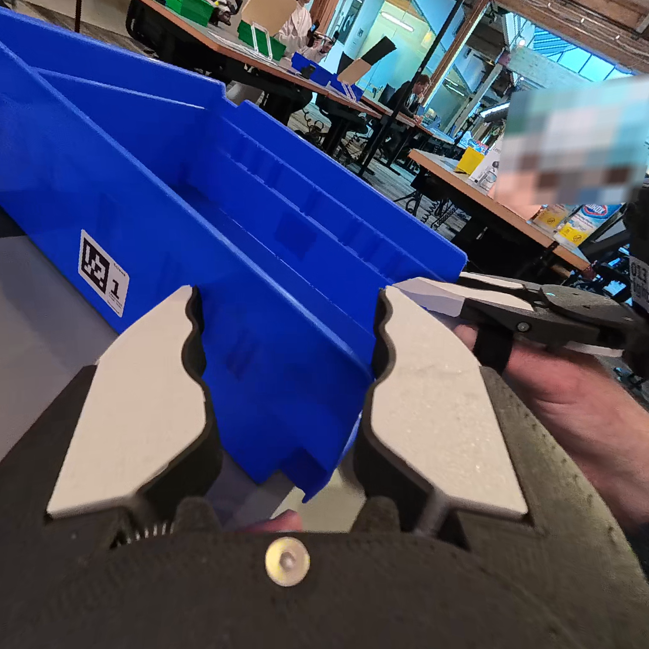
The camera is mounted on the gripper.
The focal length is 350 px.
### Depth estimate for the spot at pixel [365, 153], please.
In this image, the depth of the spot at pixel [365, 153] is roughly 4362 millimetres.

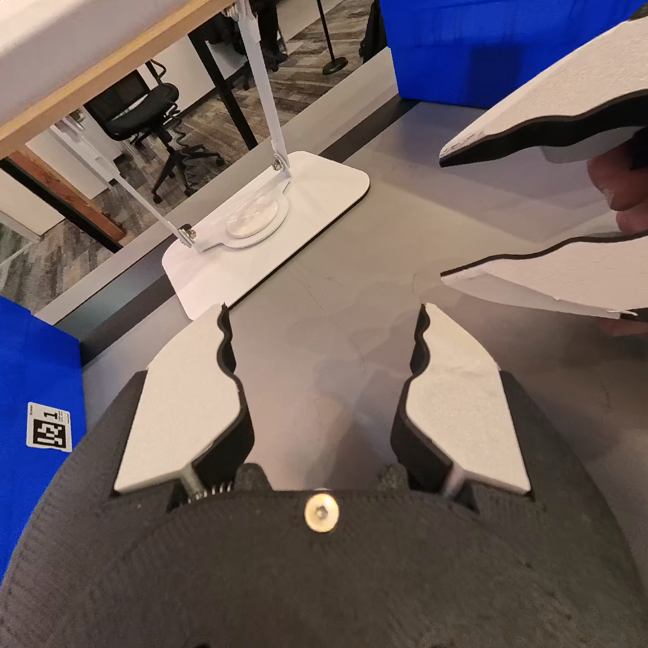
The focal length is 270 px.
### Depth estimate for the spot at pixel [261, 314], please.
In this image, the depth of the spot at pixel [261, 314] is roughly 233 millimetres.

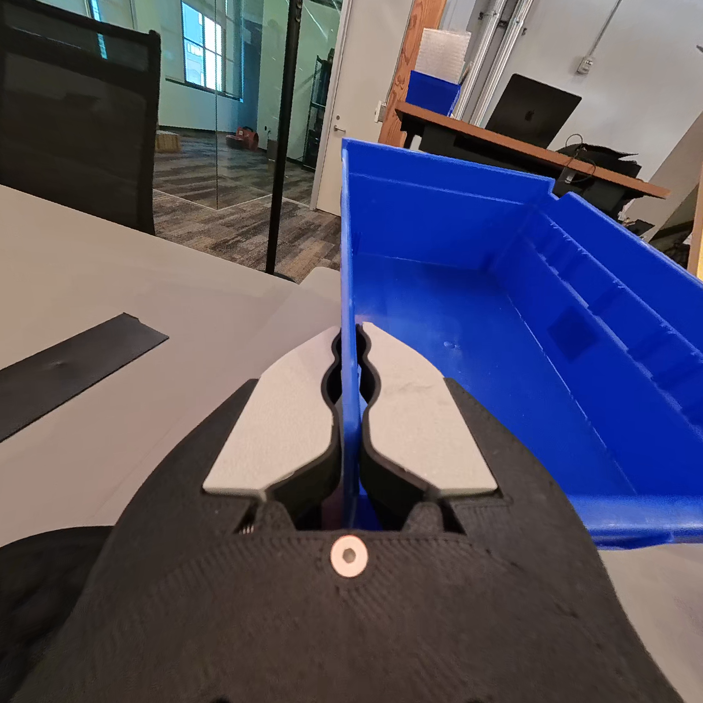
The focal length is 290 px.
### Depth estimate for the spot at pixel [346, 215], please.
In this image, the depth of the spot at pixel [346, 215] is roughly 172 millimetres.

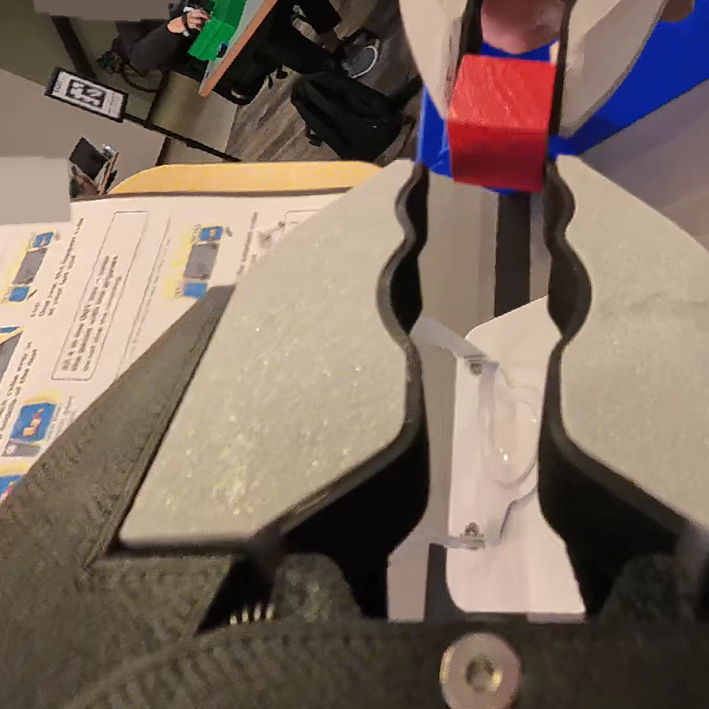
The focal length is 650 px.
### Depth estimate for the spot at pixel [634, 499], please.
In this image, the depth of the spot at pixel [634, 499] is roughly 65 millimetres.

